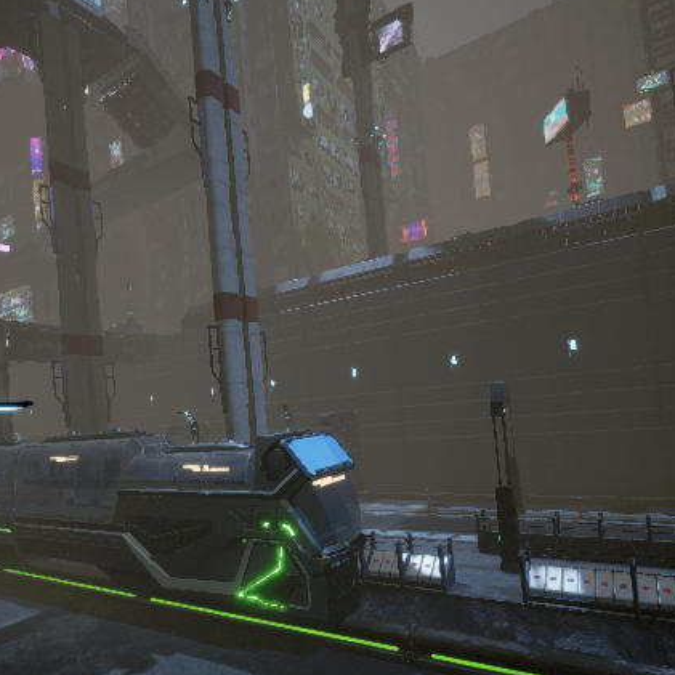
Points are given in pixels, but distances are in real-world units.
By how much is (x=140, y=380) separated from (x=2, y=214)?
46.9 metres

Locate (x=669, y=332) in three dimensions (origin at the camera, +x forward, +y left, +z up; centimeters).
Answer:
(2502, -1450, 0)

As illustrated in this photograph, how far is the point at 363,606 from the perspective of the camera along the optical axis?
1444cm

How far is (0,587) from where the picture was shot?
751 inches

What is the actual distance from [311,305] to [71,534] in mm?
20557

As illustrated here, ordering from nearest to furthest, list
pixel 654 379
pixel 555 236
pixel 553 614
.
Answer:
pixel 553 614
pixel 654 379
pixel 555 236

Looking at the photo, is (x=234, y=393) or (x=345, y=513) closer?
(x=345, y=513)

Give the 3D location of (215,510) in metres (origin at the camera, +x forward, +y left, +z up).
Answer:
(13.69, 3.46, -4.90)

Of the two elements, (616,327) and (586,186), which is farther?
(586,186)

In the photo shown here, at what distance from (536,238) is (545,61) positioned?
71.9 metres

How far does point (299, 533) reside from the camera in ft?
41.1

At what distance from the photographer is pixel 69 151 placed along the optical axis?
90.1 ft

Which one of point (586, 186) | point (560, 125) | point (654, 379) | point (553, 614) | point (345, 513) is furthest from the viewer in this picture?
point (586, 186)

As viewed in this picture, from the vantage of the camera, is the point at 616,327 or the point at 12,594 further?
the point at 616,327

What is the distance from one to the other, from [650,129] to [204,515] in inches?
2888

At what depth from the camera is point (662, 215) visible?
25794 mm

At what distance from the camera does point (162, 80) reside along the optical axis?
36434 mm

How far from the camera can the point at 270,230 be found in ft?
161

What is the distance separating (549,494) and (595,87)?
7350 centimetres

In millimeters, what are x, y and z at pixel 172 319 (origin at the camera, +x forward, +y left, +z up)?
(54506, 18177, 1762)

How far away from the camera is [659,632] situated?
38.0 feet

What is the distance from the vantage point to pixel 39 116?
67797 millimetres

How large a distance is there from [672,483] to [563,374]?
6503 mm
